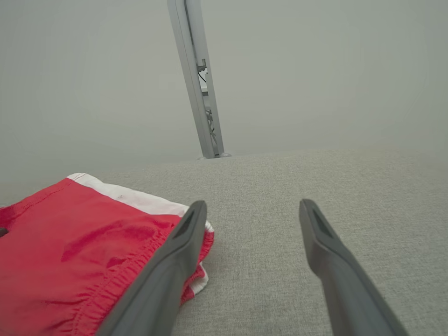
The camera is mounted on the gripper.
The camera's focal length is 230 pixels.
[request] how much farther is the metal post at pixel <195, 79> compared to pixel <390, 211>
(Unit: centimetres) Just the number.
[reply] 41.3
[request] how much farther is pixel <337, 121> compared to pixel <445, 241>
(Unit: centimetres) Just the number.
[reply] 47.0
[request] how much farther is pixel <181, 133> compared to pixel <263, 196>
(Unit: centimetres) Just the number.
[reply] 42.0
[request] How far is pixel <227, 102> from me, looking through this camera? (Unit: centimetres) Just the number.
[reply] 65.9
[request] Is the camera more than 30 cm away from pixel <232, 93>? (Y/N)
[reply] Y
